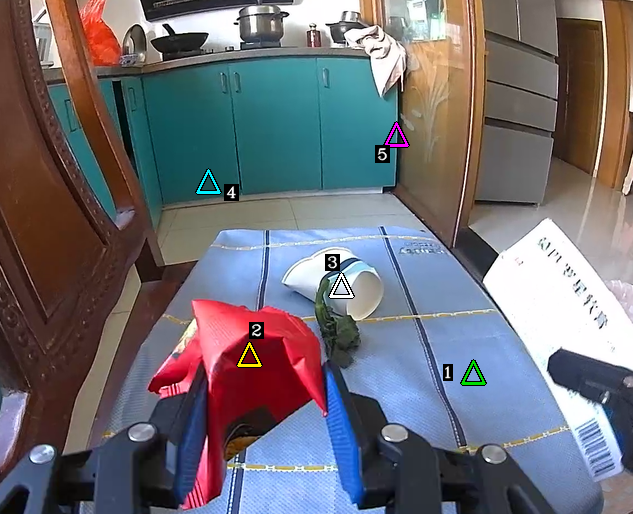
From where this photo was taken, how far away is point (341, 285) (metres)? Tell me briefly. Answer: Looking through the camera, point (341, 285) is about 0.316 m away.
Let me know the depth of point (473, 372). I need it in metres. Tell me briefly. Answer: The photo places point (473, 372) at a depth of 0.270 m.
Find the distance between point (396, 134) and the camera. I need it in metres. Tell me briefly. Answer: Judging by eye, point (396, 134) is 1.690 m from the camera.
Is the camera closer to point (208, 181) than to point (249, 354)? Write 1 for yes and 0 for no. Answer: 0
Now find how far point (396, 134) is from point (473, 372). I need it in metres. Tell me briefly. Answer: The distance separating point (473, 372) and point (396, 134) is roughly 1.629 m.
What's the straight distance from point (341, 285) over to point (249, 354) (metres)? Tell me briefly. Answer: The estimated distance from point (249, 354) to point (341, 285) is 0.217 m.
